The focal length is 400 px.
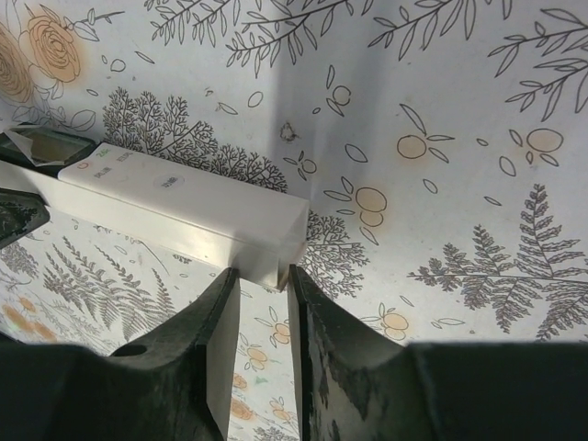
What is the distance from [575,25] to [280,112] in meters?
0.080

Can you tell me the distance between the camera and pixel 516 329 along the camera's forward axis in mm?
149

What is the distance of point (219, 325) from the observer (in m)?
0.090

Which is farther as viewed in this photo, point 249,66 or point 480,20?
point 249,66

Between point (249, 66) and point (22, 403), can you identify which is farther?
point (249, 66)

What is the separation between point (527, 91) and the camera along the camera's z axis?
0.105 metres

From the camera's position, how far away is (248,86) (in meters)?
0.134

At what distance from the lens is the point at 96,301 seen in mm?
279

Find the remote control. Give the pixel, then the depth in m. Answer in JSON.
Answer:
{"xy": [175, 207], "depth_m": 0.142}

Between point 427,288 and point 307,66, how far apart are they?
0.091 m

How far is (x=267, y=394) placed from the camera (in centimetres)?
25.3

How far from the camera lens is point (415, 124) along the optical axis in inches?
4.72

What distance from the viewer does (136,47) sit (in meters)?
0.141

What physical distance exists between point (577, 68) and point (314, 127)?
0.070 m

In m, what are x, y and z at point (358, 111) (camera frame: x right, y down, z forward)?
(0.020, -0.033, 0.124)

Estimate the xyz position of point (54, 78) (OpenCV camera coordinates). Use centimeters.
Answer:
(-10.5, -6.2, 16.6)

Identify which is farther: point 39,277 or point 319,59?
point 39,277

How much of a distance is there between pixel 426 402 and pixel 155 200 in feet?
0.429
